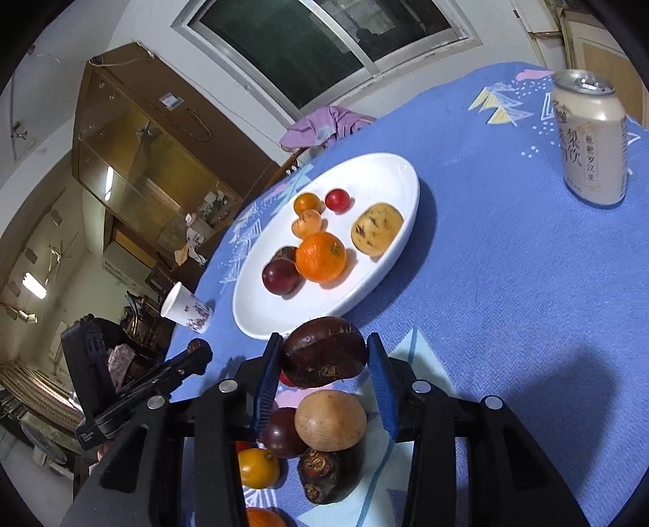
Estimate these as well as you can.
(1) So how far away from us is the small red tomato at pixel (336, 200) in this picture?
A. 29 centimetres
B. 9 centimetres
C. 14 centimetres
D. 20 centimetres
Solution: A
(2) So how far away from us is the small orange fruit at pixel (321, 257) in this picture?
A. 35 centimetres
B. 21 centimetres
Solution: B
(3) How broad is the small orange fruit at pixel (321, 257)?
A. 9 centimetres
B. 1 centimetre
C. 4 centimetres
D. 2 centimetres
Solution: C
